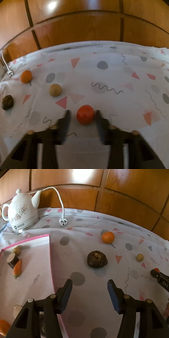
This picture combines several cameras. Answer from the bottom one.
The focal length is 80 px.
**If I'm looking through this camera, how far away is the tablecloth at pixel [116, 231]? No need to be exact.**
26cm

**If I'm looking through this camera, how far away is the point at [70, 312]? No need to be exact.**
11cm

**If I'm looking through this camera, how far away is the point at [68, 310]? No need to be exact.**
11cm

**If I'm looking through this camera, how far away is the point at [74, 291]? No need to be exact.**
14cm

